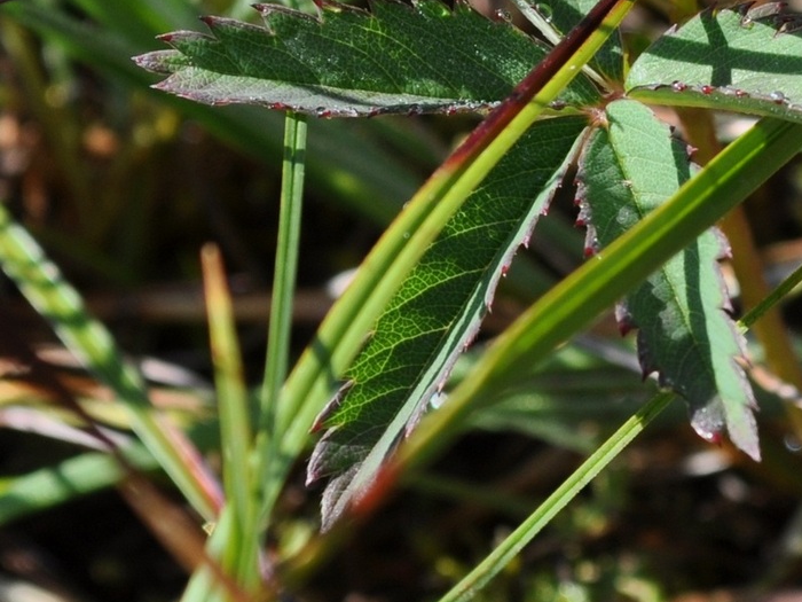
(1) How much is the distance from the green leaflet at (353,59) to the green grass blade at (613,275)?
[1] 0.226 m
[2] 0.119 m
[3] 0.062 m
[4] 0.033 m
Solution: 4
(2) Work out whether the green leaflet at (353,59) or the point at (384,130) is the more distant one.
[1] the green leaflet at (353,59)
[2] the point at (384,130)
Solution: 2
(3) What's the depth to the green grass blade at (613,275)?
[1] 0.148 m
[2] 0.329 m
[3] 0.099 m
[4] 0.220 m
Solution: 1
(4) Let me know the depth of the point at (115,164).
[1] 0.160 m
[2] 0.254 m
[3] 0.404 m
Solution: 2
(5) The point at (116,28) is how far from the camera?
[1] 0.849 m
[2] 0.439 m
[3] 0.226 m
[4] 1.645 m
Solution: 3
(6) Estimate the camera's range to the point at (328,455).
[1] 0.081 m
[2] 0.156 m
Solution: 2
